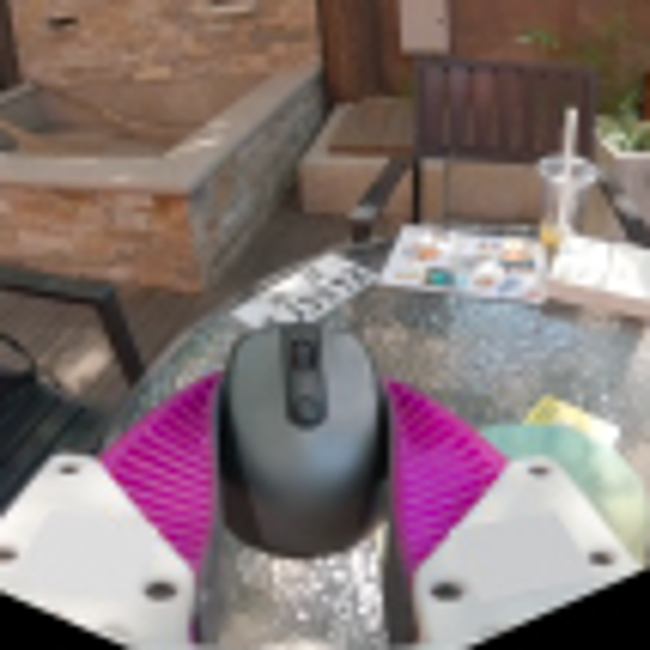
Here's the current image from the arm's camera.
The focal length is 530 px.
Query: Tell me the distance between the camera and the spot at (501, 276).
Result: roughly 0.66 metres
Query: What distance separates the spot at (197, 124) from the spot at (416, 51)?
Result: roughly 1.62 metres
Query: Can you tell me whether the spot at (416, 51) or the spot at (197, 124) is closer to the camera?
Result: the spot at (416, 51)
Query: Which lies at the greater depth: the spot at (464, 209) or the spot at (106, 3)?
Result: the spot at (106, 3)
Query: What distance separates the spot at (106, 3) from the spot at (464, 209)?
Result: roughly 2.94 metres
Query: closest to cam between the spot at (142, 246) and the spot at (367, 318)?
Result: the spot at (367, 318)
